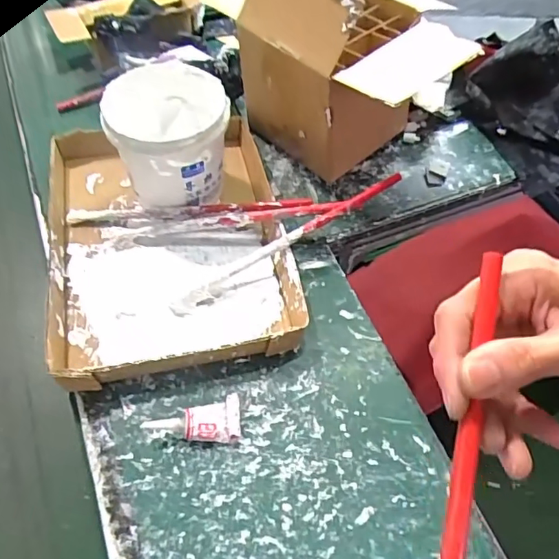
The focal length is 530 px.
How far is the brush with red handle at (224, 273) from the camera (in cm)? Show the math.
Edge pixels: (186, 315), (391, 175)
Actual size ≈ 25.1 cm
Size in pixels = √((391 − 186)² + (315 − 175)²) = 248 px
Distance = focal length × actual size ÷ size in pixels = 530 × 25.1 ÷ 248 = 53.6 cm
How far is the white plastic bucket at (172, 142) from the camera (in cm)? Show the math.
Edge pixels: (167, 61), (167, 207)
Actual size ≈ 15.4 cm
Size in pixels = 207 − 61 = 146 px
Distance = focal length × actual size ÷ size in pixels = 530 × 15.4 ÷ 146 = 55.9 cm
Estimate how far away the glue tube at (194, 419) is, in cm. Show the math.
Edge pixels: (141, 427), (238, 396)
Actual size ≈ 8.8 cm
Size in pixels = √((238 − 141)² + (427 − 396)²) = 102 px
Distance = focal length × actual size ÷ size in pixels = 530 × 8.8 ÷ 102 = 45.7 cm
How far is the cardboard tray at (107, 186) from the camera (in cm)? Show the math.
Edge pixels: (99, 130), (99, 389)
Actual size ≈ 27.0 cm
Size in pixels = 389 − 130 = 259 px
Distance = focal length × actual size ÷ size in pixels = 530 × 27.0 ÷ 259 = 55.3 cm
